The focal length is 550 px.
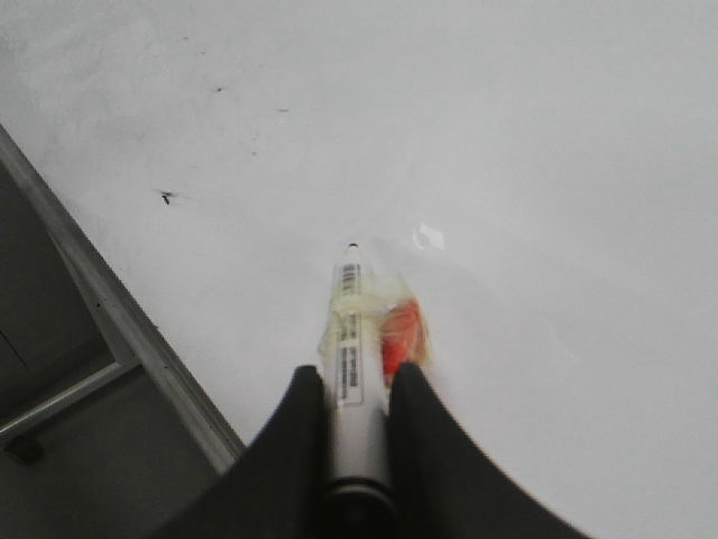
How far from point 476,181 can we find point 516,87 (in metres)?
0.040

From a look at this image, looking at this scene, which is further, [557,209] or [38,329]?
[38,329]

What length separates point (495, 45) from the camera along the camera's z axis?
0.747 ft

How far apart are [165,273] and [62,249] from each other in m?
0.112

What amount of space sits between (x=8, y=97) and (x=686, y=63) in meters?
0.498

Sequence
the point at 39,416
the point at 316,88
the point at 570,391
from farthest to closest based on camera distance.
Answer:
the point at 39,416
the point at 316,88
the point at 570,391

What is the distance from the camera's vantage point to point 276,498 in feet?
0.226

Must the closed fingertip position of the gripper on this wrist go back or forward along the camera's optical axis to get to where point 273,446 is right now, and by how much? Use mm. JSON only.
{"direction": "back", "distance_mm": 35}

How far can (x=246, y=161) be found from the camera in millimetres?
296

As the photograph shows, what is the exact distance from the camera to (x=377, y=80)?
25.8 centimetres

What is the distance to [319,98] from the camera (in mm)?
276

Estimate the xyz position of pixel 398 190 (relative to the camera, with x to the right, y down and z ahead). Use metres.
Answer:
(0.016, -0.030, 0.241)

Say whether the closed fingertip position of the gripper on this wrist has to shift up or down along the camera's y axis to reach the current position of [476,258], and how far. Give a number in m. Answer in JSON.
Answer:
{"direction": "up", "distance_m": 0.031}

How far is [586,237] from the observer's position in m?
0.195

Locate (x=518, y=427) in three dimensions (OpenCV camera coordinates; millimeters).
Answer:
(56, 61, 198)

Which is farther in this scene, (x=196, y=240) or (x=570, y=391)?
(x=196, y=240)

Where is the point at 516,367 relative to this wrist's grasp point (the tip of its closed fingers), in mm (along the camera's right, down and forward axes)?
(55, 8, 84)

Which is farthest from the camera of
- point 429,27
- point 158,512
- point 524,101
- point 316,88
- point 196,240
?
point 158,512

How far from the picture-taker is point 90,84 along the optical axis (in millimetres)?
397

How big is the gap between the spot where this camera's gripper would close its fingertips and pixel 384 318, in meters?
0.031

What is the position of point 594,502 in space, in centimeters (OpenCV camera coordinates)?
(7.6, 8.0, 18.2)

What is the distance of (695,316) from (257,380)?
186 mm

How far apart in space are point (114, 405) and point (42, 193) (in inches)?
39.15

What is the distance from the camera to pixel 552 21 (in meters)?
0.216

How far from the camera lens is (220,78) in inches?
12.56

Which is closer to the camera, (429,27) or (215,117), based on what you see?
(429,27)

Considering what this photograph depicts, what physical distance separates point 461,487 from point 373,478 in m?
0.020
